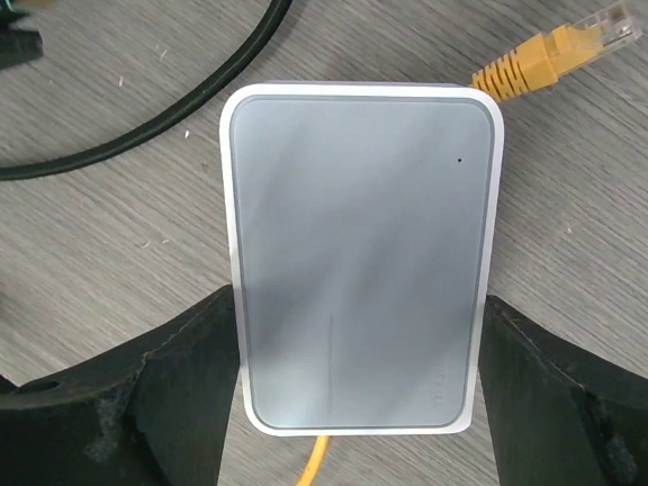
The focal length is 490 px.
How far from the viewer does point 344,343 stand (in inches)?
5.41

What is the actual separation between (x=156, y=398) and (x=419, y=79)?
0.471ft

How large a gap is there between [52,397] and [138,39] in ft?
0.56

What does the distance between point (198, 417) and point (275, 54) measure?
0.14 meters

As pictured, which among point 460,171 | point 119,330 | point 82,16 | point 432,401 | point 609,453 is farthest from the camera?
point 119,330

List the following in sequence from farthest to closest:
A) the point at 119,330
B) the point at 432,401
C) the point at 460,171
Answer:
1. the point at 119,330
2. the point at 432,401
3. the point at 460,171

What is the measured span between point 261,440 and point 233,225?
0.16 metres

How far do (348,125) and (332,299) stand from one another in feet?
0.15

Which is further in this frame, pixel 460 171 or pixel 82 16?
pixel 82 16

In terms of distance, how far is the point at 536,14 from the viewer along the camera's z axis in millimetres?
165

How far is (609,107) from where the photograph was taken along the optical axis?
16.7cm

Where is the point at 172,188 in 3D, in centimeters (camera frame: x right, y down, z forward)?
(-6.5, -2.4, 21.9)

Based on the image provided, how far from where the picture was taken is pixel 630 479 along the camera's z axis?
60 millimetres

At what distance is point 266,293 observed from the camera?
0.438 feet

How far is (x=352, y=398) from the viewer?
14.3 centimetres

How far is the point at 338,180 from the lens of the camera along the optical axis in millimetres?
122

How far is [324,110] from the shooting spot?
0.382 ft

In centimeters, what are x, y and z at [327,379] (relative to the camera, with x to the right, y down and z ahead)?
(0.1, 4.0, 14.2)

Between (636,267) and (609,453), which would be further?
(636,267)

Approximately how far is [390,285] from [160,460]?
2.69 inches

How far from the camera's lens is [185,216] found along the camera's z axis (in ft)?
0.72

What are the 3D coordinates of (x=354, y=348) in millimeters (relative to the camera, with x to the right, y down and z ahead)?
(9, 30, 138)

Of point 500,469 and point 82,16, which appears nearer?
point 500,469
